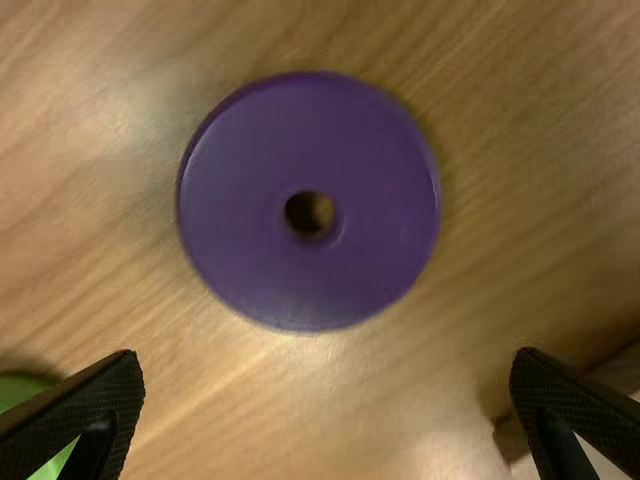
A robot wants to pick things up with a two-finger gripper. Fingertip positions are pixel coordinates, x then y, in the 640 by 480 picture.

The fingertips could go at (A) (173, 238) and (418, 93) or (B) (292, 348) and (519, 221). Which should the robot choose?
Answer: A

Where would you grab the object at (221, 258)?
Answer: [[162, 192], [451, 218]]

